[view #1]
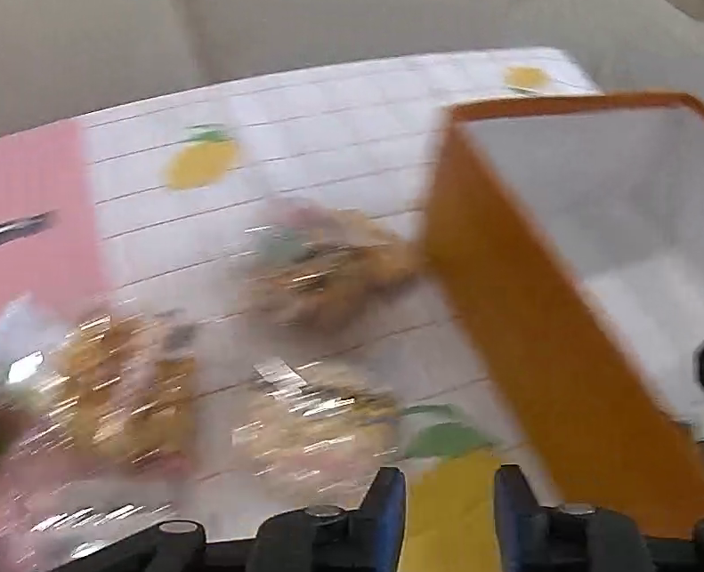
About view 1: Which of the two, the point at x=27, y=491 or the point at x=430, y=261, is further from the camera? Of the point at x=27, y=491 and the point at x=430, y=261, the one with the larger depth is the point at x=430, y=261.
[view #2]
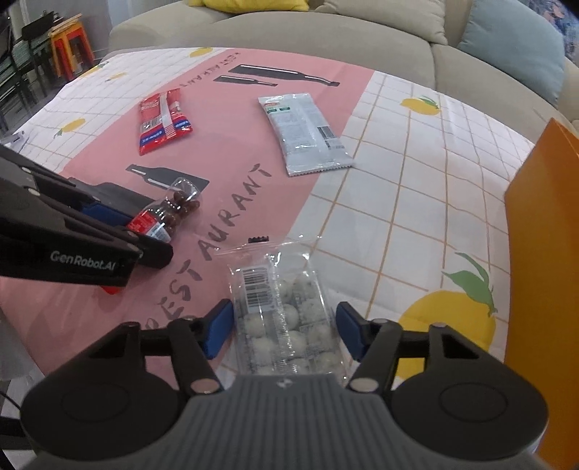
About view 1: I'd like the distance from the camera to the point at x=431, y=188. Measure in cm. The point at x=431, y=188 sits 40.3 centimeters from the camera.
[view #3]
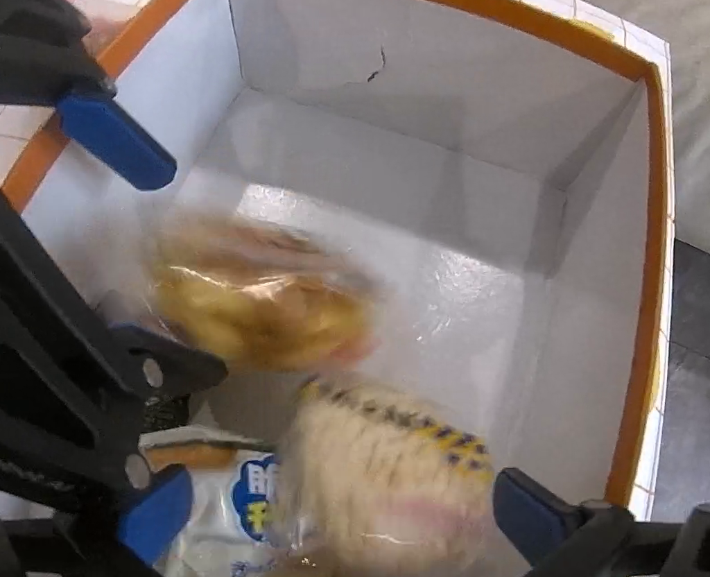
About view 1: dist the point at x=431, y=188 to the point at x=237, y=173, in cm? The point at x=431, y=188 and the point at x=237, y=173 are 15.6 centimeters apart.
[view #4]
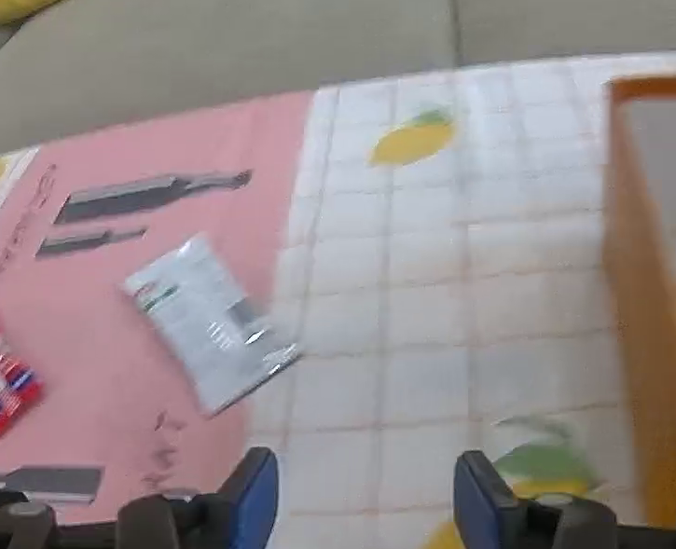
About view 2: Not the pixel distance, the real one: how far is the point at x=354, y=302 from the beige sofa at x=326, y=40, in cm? Between the point at x=354, y=302 and the beige sofa at x=326, y=40, the distance is 56.8 centimeters.
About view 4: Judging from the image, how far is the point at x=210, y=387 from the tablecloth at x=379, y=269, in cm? The point at x=210, y=387 and the tablecloth at x=379, y=269 sit about 12.2 centimeters from each other.
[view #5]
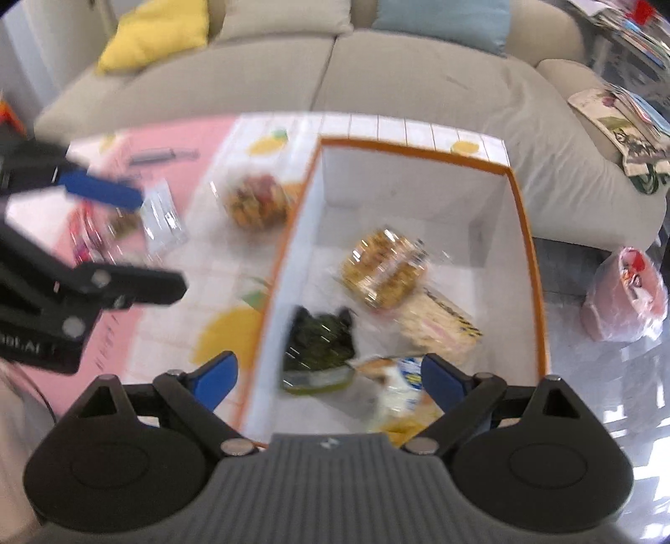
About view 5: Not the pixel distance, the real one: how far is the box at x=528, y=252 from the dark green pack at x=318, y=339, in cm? The direct distance between the box at x=528, y=252 and the dark green pack at x=318, y=339 works out to 20.6 centimeters.
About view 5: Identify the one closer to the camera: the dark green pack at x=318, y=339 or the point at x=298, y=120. The nearer to the camera, of the dark green pack at x=318, y=339 and the point at x=298, y=120, is the dark green pack at x=318, y=339.
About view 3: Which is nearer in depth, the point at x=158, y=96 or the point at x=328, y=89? Of the point at x=158, y=96 and the point at x=328, y=89, the shallower in depth is the point at x=158, y=96.
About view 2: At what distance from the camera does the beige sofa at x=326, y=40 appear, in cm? From the lens, the beige sofa at x=326, y=40 is about 46.6 centimeters away.
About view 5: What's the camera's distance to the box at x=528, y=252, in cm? Relative to the camera, the box at x=528, y=252 sits at a depth of 23.2 centimeters.
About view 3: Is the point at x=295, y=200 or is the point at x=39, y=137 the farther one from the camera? For the point at x=295, y=200 versus the point at x=39, y=137, the deeper object is the point at x=295, y=200.
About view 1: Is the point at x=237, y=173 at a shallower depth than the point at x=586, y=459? no
